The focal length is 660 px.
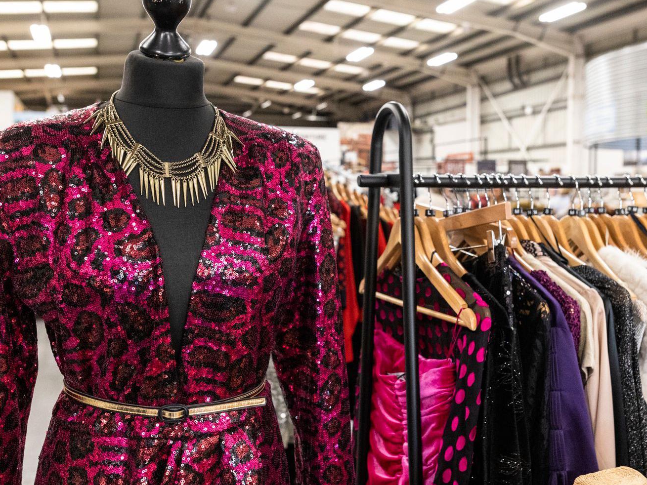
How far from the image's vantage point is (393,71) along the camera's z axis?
15.1 m

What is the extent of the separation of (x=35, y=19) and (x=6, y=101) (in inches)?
69.3

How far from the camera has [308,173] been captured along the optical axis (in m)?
0.99

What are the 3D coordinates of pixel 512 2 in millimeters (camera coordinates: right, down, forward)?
(2808, -3559, 9712)

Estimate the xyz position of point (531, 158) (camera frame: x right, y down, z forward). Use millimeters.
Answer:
(4190, -1684, 13102)

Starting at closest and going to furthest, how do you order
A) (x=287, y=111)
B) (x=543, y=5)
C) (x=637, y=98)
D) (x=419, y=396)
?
(x=419, y=396) → (x=637, y=98) → (x=543, y=5) → (x=287, y=111)

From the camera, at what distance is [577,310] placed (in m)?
1.43

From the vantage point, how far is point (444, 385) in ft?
4.88

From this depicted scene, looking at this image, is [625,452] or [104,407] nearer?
[104,407]

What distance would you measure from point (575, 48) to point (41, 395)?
9866 mm

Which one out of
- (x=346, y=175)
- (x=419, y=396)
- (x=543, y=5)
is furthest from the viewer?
(x=543, y=5)

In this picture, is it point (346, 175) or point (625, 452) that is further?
point (346, 175)

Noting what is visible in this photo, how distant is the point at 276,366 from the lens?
1.05 metres

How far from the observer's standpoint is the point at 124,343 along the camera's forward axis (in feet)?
2.75

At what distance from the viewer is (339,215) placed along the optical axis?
2.93m

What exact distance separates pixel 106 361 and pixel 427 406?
34.4 inches

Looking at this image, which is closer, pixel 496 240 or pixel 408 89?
pixel 496 240

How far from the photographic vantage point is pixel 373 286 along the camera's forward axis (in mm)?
1603

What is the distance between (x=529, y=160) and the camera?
13.0 meters

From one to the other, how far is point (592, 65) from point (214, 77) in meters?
10.8

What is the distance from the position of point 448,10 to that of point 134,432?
9.73 meters

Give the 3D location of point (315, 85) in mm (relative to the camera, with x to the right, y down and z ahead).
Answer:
(-183, -3861, 16276)

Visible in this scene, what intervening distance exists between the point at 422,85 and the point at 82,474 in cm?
1604
